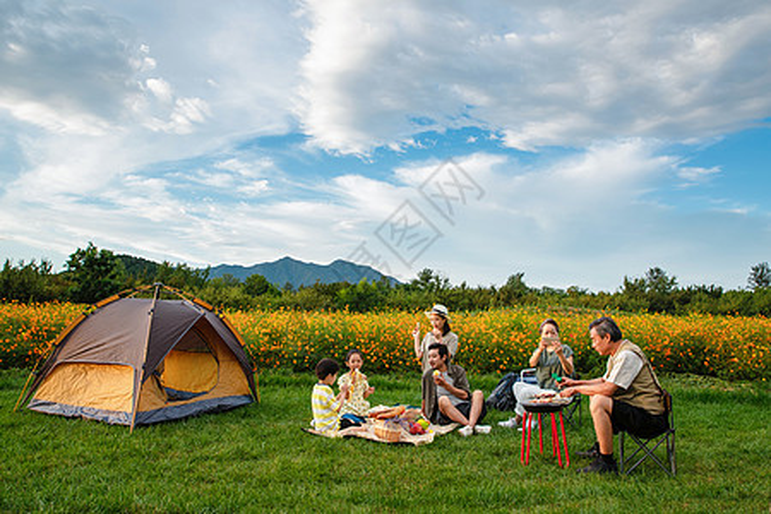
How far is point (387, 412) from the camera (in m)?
6.234
